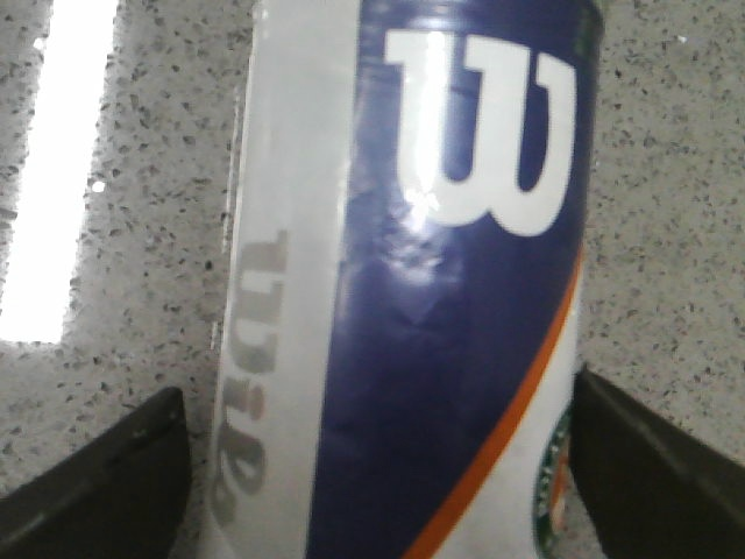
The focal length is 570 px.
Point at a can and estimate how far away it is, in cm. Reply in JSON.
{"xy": [397, 361], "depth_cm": 7.8}
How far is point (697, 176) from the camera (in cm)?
19.7
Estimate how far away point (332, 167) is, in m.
0.079
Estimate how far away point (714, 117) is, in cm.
19.9
